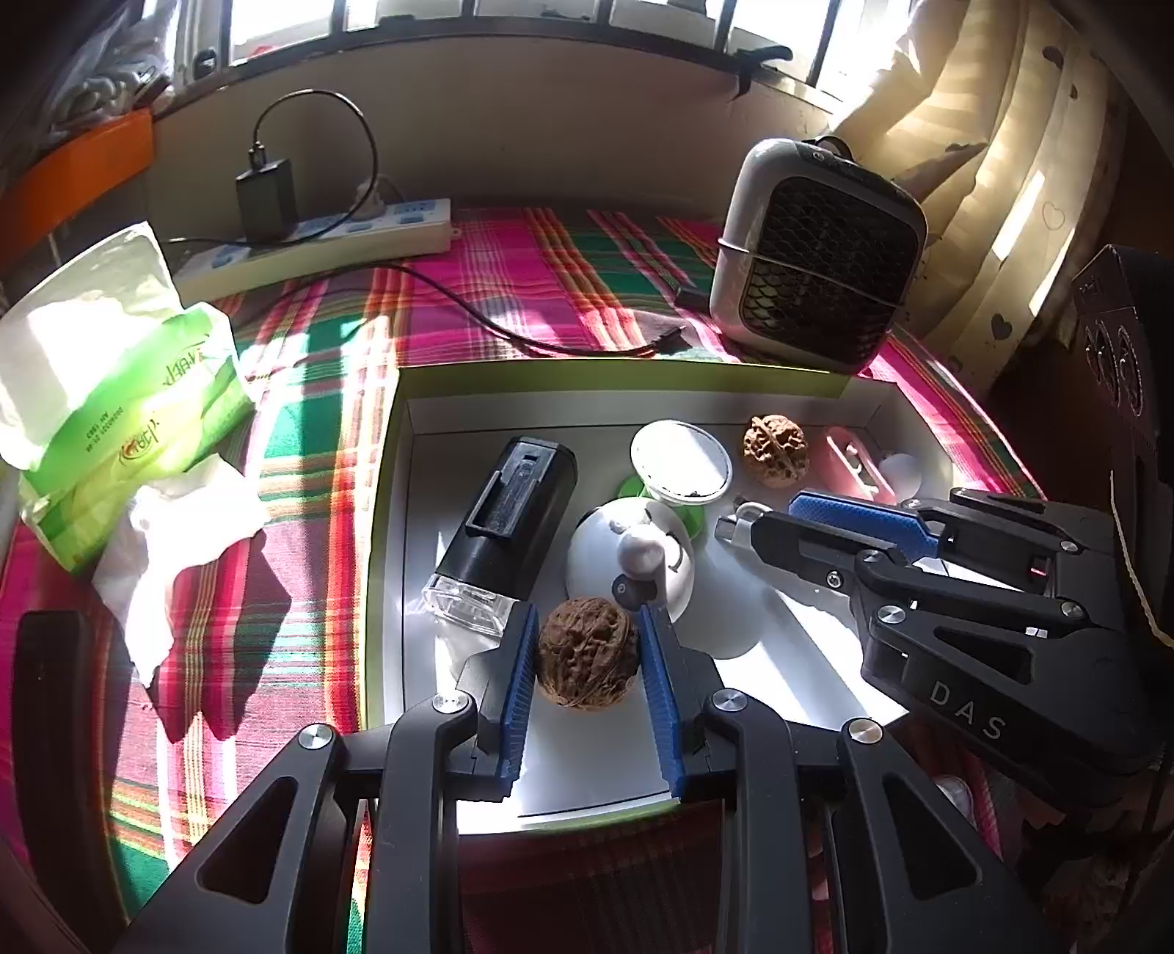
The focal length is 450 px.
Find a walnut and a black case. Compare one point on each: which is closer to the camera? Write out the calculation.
Walnut: pixel (588, 652), depth ≈ 10.6 cm
Black case: pixel (507, 529), depth ≈ 12.7 cm
Depths: 10.6 < 12.7
Closer: walnut
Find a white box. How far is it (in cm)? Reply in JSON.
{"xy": [382, 529], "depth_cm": 11.8}
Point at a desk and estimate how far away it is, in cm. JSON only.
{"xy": [514, 294], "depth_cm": 25.6}
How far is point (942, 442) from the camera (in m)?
0.238
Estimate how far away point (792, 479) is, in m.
0.169
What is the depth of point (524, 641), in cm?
10.2
